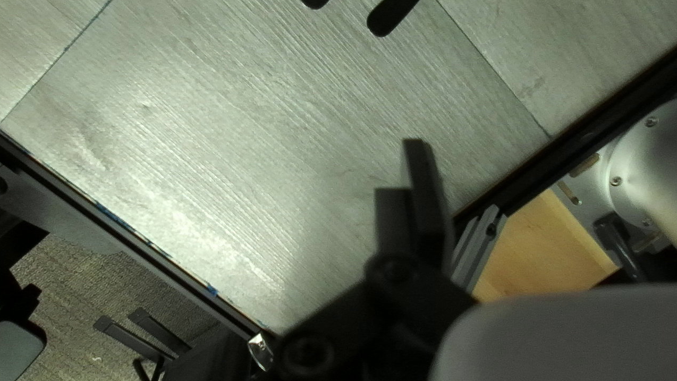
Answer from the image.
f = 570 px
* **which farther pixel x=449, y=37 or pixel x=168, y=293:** pixel x=168, y=293
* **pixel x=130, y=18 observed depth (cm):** 40.4
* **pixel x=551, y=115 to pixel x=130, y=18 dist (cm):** 32.6
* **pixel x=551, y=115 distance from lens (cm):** 45.2
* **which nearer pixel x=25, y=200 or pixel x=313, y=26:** pixel x=313, y=26
